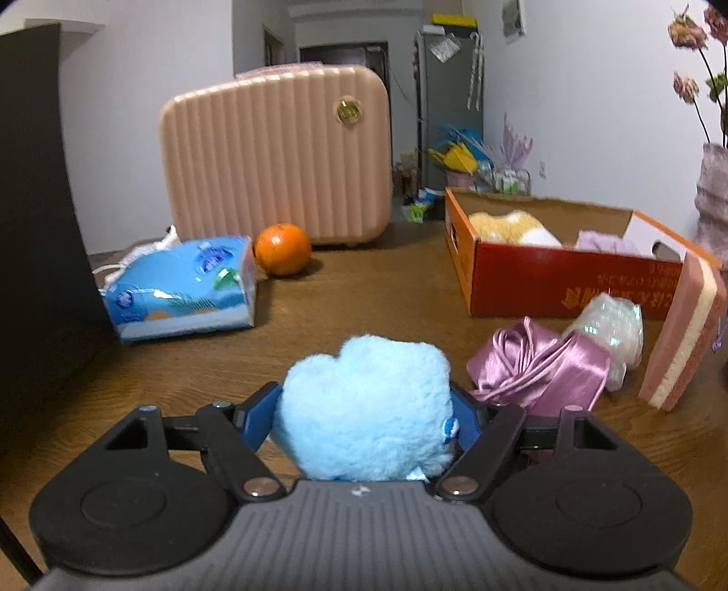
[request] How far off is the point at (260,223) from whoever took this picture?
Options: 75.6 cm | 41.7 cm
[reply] 41.7 cm
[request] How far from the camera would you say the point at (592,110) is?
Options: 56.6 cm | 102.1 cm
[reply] 102.1 cm
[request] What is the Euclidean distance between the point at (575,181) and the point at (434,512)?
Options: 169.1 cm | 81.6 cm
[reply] 169.1 cm
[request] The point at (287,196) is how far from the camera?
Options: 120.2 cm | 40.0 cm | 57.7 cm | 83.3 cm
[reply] 40.0 cm
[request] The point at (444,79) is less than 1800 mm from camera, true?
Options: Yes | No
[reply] No
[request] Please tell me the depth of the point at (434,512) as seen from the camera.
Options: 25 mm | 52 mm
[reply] 52 mm
